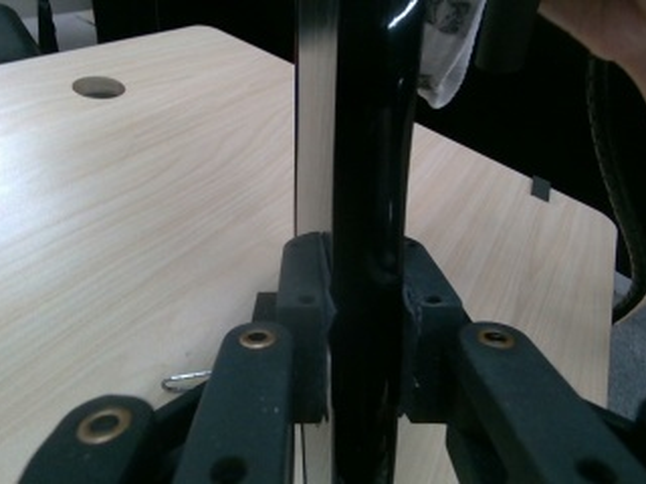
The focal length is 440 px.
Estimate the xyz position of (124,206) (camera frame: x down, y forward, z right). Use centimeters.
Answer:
(-2.7, 32.3, -15.0)

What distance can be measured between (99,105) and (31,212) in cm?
16.2

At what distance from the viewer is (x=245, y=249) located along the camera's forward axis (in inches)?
12.68

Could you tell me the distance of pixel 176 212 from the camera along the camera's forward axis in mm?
332

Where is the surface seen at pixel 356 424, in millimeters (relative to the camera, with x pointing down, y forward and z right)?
(34, 82, 6)

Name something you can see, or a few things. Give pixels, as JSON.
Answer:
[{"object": "small metal clip", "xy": [184, 382]}]

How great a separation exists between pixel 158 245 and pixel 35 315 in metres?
0.088

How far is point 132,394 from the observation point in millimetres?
225

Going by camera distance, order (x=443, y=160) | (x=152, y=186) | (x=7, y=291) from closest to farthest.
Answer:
1. (x=7, y=291)
2. (x=152, y=186)
3. (x=443, y=160)

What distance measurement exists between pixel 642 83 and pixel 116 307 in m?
0.311

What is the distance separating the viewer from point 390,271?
7.7 cm

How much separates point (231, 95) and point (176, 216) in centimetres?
21.8

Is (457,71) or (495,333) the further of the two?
(457,71)

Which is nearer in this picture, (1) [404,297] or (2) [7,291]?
(1) [404,297]

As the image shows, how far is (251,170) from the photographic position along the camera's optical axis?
395 mm

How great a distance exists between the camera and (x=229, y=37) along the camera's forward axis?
0.617 meters

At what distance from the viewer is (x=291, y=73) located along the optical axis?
0.574 meters

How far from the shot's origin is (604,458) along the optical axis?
5.0 cm
